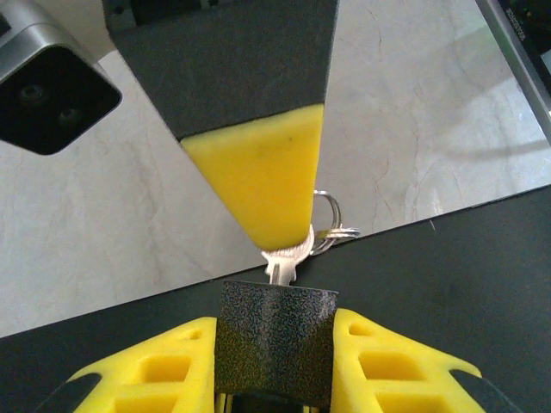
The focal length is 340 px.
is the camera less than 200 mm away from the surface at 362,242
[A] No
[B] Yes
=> [A] No
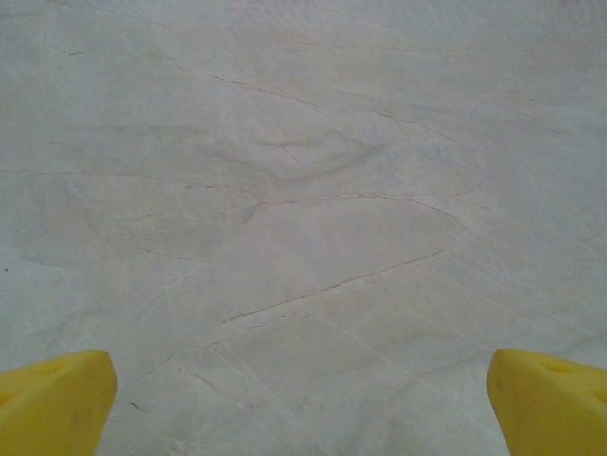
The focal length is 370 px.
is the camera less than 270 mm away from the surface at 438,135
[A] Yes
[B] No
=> [A] Yes
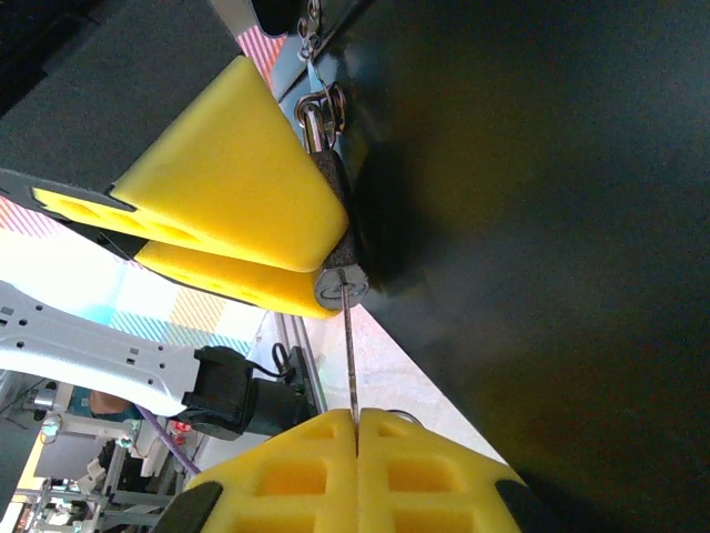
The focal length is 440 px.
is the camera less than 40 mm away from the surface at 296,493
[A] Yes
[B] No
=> [B] No
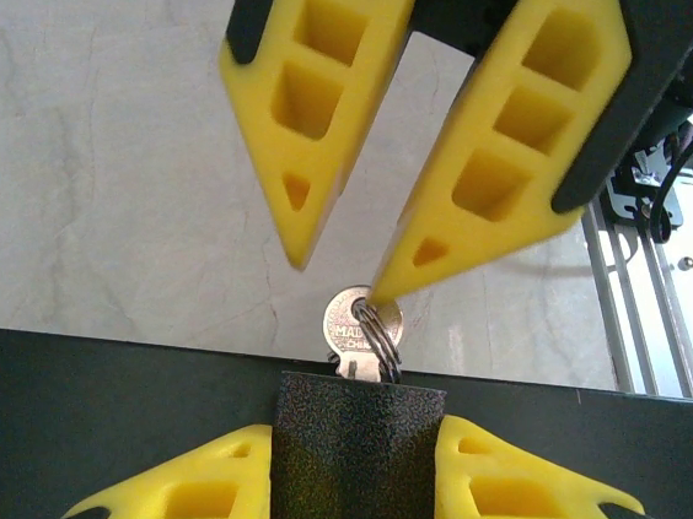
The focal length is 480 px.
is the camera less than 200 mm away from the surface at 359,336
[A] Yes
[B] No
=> [A] Yes
